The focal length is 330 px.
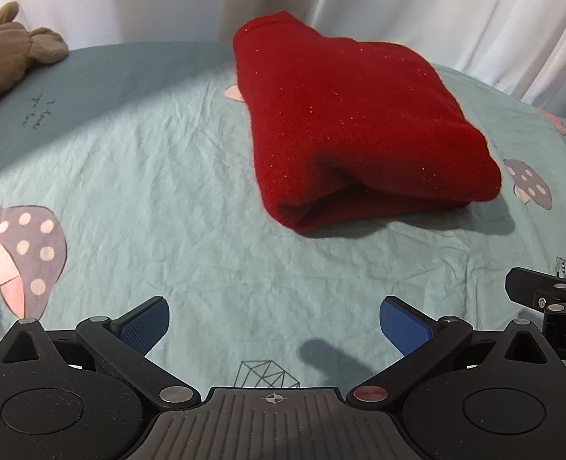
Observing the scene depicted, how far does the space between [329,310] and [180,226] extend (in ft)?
0.465

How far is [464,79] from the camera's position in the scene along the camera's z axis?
1.528ft

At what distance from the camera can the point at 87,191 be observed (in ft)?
0.933

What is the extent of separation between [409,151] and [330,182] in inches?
2.48

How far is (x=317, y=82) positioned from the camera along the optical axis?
258 millimetres

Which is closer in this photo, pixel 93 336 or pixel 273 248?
pixel 93 336

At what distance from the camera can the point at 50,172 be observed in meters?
0.291

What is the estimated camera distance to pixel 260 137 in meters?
0.256

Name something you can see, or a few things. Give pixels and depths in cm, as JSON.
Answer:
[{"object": "pale teal bedsheet", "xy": [162, 175], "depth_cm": 30.4}, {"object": "red knitted garment", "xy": [356, 118], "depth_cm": 23.3}]

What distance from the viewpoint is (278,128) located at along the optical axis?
0.240 m

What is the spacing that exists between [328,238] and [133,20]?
473mm

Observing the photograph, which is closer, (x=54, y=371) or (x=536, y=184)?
(x=54, y=371)

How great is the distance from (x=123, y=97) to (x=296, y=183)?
0.930ft

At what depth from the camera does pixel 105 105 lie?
0.352 m

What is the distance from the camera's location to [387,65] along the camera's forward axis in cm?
30.2

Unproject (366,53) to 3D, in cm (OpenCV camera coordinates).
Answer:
(9.1, -18.9, 31.5)

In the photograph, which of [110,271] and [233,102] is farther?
[233,102]

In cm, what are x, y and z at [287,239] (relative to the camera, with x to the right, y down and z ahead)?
(0.4, 0.8, 28.2)
